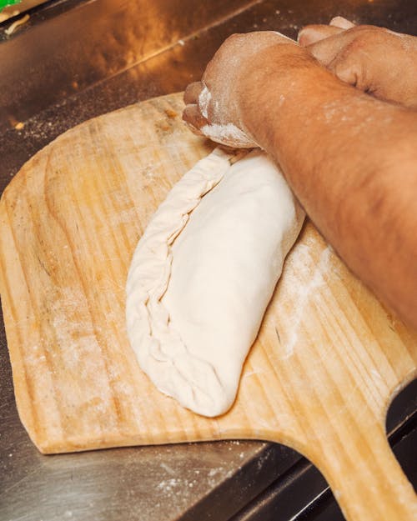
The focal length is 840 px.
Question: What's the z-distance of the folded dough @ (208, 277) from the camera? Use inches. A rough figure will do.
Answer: approximately 32 inches

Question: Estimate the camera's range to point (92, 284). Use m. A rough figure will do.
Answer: approximately 0.86 meters

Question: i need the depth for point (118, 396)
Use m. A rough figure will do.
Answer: approximately 0.79 meters

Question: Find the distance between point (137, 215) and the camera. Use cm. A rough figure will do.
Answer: approximately 90 centimeters

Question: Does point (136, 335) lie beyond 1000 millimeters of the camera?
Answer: no

